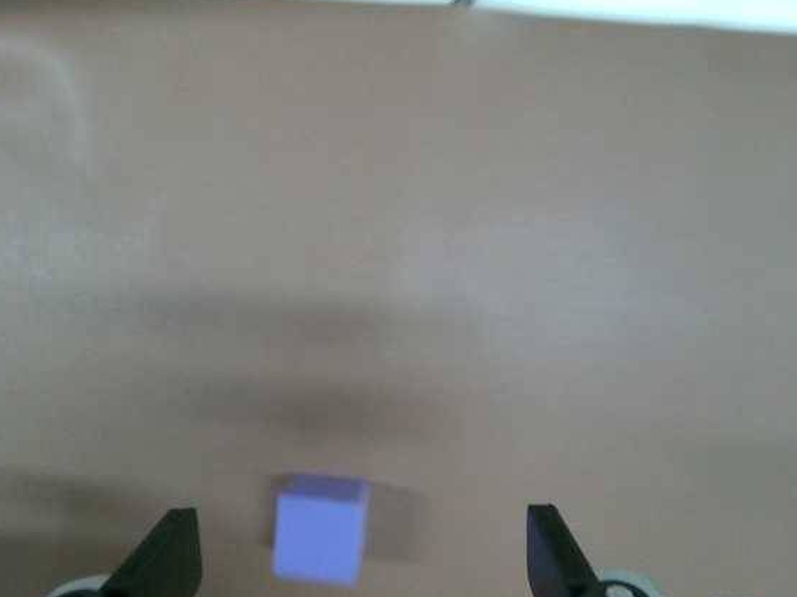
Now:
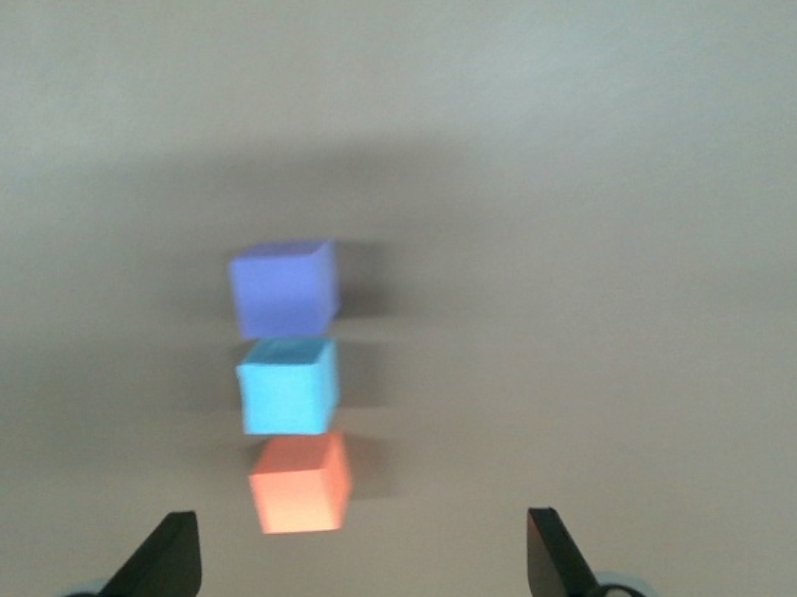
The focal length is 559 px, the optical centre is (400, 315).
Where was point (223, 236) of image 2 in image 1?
[259, 461]
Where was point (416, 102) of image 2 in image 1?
[458, 373]
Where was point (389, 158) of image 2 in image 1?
[427, 416]
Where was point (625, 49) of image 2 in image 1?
[638, 359]
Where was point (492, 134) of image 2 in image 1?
[521, 410]
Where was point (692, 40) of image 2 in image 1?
[693, 361]
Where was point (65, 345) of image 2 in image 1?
[67, 544]
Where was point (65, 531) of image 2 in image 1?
out of view
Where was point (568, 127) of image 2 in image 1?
[588, 414]
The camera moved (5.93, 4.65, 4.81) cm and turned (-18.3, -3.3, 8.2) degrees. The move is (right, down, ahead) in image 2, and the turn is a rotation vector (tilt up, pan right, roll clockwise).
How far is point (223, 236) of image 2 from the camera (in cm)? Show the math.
Same point in image 1: (259, 461)
Lens distortion: small
Without the rotation = (259, 461) rotated by (18.3, 3.3, -8.2) degrees = (306, 295)
Shift in x = 306 − 223 = 83 px
Pixels from centre = 306 − 400 = -94 px
Depth = (focal length × move right − pixels from centre × move ahead) / shift = (559 × 5.93 − (-94) × 4.81) / 83 = (3314.87 − (-452.14)) / 83 = 3767.01 / 83 = 45.4 cm
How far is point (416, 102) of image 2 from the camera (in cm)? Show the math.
Same point in image 1: (458, 373)
Lens distortion: small
Without the rotation = (458, 373) rotated by (18.3, 3.3, -8.2) degrees = (487, 181)
Shift in y = 181 − 102 = 79 px
Pixels from centre = 181 − 315 = -134 px
Depth = (focal length × move down − pixels from centre × move ahead) / shift = (559 × 4.65 − (-134) × 4.81) / 79 = (2599.35 − (-644.54)) / 79 = 3243.89 / 79 = 41.1 cm
